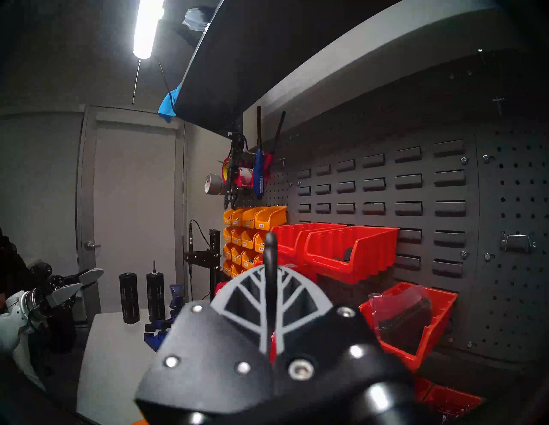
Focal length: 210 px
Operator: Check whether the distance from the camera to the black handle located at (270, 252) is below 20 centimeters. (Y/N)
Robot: Y.
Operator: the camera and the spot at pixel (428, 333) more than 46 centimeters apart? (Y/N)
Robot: N.
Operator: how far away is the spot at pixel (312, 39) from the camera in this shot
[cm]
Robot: 48.4 centimeters.
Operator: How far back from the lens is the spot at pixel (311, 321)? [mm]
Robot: 71 millimeters.
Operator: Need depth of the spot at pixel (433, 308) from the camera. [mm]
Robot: 312 millimeters.
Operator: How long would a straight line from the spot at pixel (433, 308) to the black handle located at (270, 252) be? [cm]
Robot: 37.4 centimeters.
